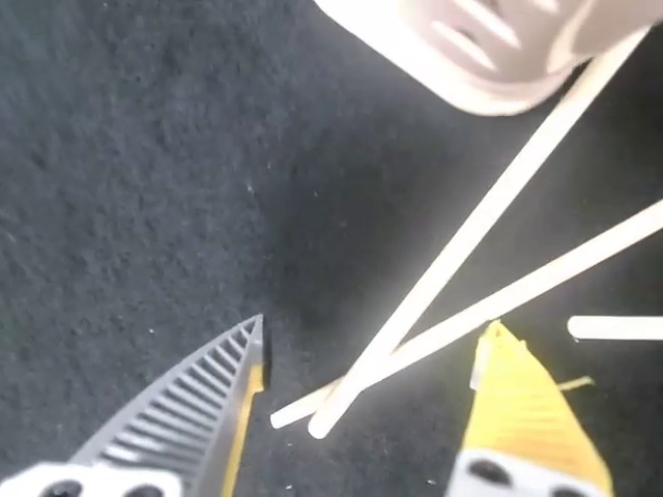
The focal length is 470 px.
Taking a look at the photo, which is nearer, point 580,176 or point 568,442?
point 568,442

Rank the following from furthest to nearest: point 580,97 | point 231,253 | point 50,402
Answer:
point 50,402, point 231,253, point 580,97

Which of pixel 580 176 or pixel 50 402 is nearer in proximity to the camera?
pixel 580 176

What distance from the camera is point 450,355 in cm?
13.7

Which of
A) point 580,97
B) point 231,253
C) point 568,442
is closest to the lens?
point 568,442

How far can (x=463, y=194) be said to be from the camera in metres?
0.127

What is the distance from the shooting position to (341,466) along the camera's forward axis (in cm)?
15.0

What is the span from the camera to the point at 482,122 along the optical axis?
0.402 feet

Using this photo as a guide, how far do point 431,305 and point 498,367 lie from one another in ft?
0.108

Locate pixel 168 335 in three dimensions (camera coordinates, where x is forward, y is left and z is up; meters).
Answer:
(0.147, 0.051, -0.027)

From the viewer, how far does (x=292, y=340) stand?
142 millimetres

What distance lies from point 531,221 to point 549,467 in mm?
69

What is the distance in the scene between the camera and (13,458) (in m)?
0.168

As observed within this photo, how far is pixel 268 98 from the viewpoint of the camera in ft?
0.421

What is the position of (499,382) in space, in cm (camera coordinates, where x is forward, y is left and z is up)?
(9.8, -3.5, -2.8)

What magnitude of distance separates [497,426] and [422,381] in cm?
5.6

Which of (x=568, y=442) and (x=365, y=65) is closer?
(x=568, y=442)

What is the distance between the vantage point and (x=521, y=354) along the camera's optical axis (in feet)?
0.356

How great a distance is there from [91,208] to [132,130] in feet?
0.089

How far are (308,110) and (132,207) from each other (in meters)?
0.059

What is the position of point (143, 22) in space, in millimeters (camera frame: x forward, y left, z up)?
(130, 52, 62)

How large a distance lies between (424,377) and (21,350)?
13.2cm

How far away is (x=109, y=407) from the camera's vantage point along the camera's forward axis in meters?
0.157
